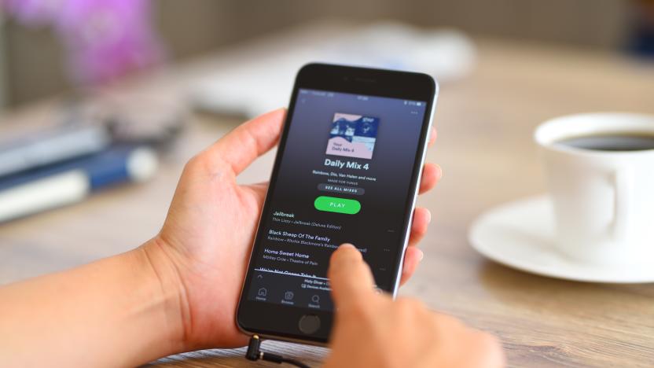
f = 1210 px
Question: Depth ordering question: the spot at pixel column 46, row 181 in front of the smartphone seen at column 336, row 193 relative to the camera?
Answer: no

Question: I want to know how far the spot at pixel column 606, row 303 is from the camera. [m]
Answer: 0.595m

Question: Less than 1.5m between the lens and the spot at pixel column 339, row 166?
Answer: yes

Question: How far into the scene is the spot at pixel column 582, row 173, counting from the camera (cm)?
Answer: 59.3cm

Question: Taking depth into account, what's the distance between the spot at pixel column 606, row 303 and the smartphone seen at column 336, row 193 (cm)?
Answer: 14.4cm

